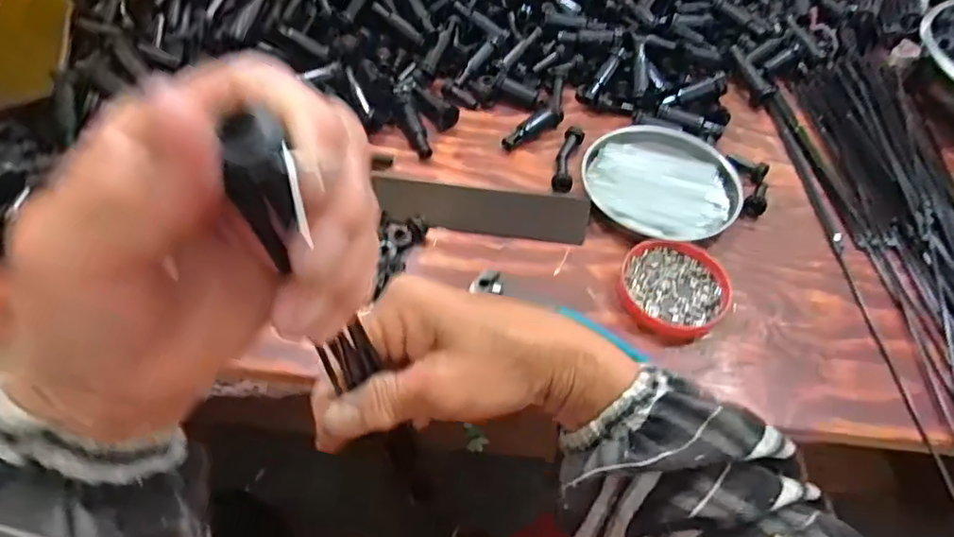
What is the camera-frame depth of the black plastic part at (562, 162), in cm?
52.7
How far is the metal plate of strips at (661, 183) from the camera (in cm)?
51.9
